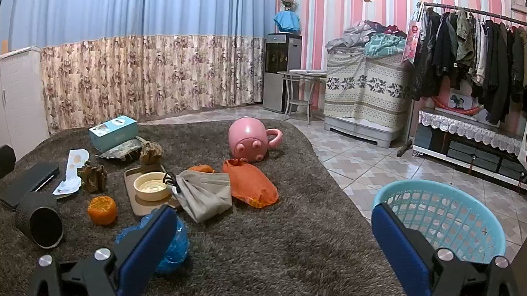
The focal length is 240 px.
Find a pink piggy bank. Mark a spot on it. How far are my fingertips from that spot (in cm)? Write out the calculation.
Where the fingertips would meet: pixel (275, 200), depth ≈ 12.9 cm
Pink piggy bank: pixel (249, 144), depth ≈ 42.6 cm
Ahead = object depth − fingertip depth = 42.6 − 12.9 = 29.7 cm
Right of the fingertips ≈ -4.4 cm
Down from the fingertips ≈ -2.0 cm
Total distance = √(ahead² + right² + down²) = √(29.7² + (-4.4)² + (-2.0)²) = 30.1 cm
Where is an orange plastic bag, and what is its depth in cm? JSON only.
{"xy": [251, 187], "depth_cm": 34.0}
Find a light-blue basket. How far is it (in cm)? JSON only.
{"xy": [449, 218], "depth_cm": 35.0}
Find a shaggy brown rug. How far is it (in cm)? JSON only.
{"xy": [290, 289], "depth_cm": 19.1}
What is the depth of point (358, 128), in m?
2.113
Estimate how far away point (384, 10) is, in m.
2.071
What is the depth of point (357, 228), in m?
0.271
